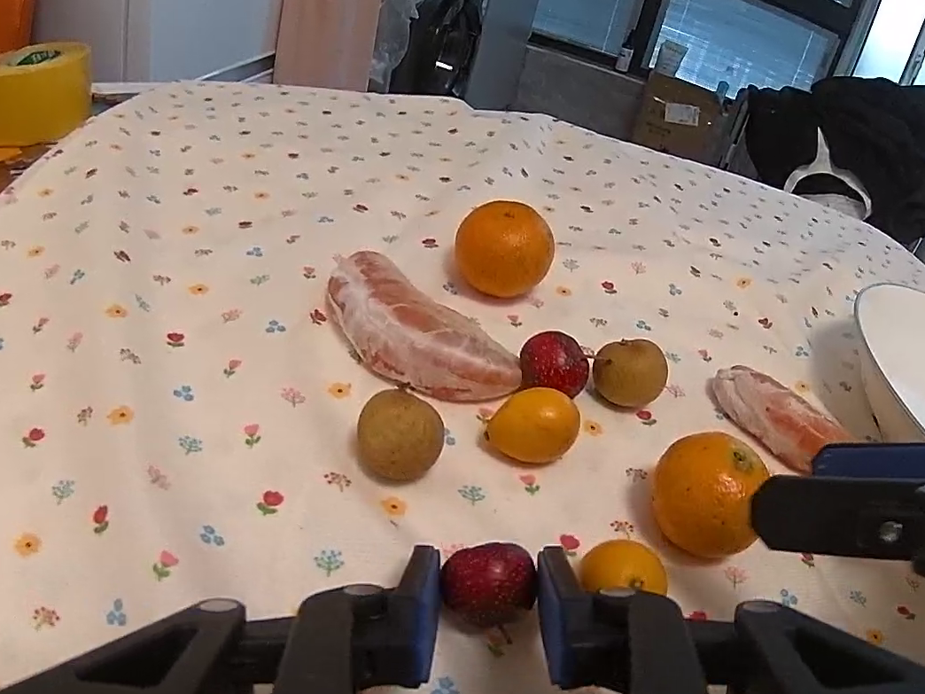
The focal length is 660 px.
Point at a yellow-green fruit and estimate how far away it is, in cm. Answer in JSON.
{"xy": [398, 427], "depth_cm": 18.6}
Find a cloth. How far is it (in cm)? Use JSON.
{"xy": [97, 427], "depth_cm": 17.5}
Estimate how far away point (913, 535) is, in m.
0.118
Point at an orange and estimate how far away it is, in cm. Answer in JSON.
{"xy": [501, 239], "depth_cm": 26.3}
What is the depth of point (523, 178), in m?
0.379
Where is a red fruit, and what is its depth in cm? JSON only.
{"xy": [550, 360], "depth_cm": 22.7}
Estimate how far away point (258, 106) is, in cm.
39.7
